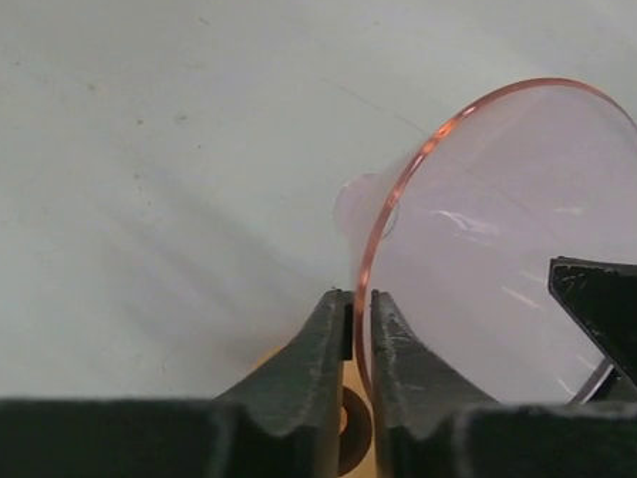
(1) please estimate depth for point x=122, y=6
Solution: 19.4 inches
(2) How far off is point x=122, y=6 from point x=209, y=364?
Solution: 12.6 inches
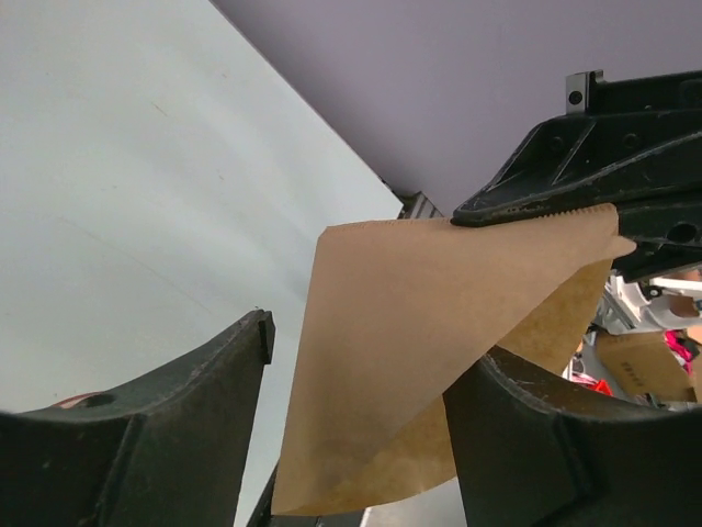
(3) please estimate depth for point x=15, y=295
Solution: 15.8 inches
(4) How far off is point x=516, y=231 from point x=445, y=120?
Solution: 26.4 inches
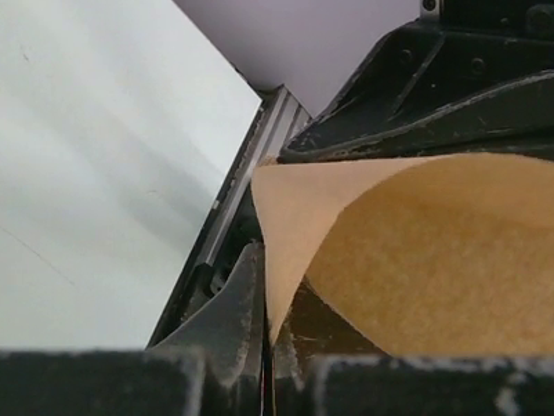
(5) please estimate depth for point x=413, y=286
Solution: 5.9 inches
(6) How far off is point x=87, y=32 from point x=144, y=15?
Solution: 4.1 inches
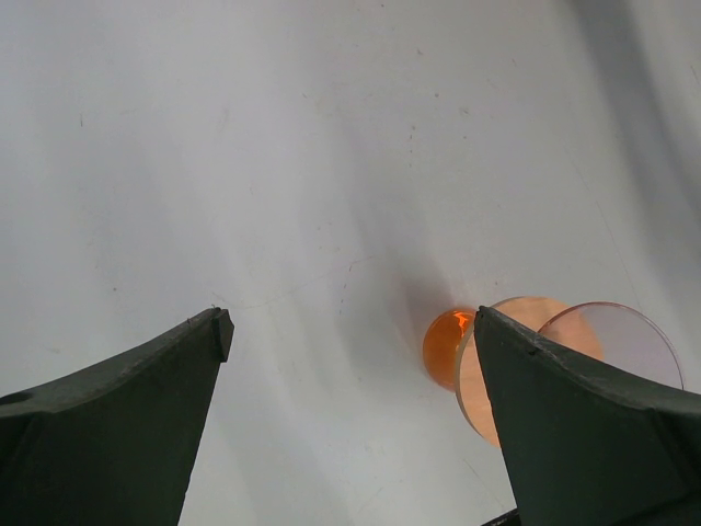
(7) please estimate depth for point x=651, y=144
Solution: 20.1 inches
(8) How far off is point x=533, y=213 from point x=651, y=144?
Solution: 7.1 inches
